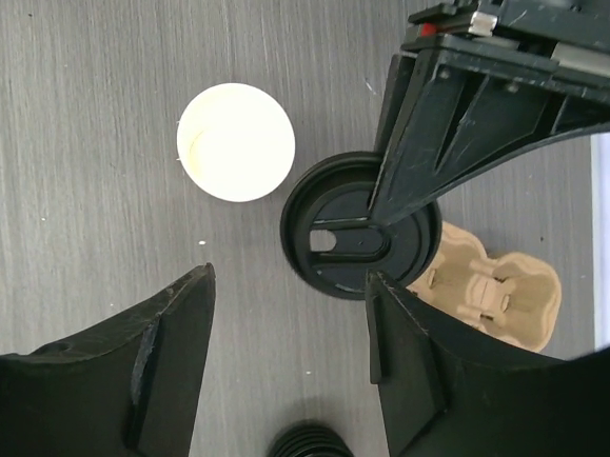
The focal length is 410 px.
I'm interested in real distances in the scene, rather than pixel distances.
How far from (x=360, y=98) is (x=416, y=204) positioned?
270 millimetres

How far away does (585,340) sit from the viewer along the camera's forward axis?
556 mm

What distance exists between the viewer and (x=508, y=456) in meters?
0.055

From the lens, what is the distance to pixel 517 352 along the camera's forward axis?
76 millimetres

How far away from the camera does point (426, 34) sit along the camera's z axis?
182 millimetres

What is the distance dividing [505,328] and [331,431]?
0.227 meters

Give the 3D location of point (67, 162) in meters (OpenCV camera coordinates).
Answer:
(-0.206, -0.057, 0.351)

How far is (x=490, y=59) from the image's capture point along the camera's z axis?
0.523 feet

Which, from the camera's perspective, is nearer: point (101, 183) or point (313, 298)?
point (101, 183)

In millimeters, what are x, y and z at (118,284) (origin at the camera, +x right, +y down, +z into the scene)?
(-168, 51, 367)

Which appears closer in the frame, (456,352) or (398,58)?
(456,352)

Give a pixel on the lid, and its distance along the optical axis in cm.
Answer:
[358, 235], 21.9 cm

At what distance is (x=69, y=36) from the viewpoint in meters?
0.349

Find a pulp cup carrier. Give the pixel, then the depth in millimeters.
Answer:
(485, 286), 418 millimeters

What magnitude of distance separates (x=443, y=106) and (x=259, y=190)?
0.167 m

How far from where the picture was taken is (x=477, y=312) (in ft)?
1.400

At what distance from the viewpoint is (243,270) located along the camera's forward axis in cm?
40.3

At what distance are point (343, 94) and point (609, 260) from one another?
446 mm

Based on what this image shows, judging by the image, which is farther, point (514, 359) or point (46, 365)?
point (514, 359)
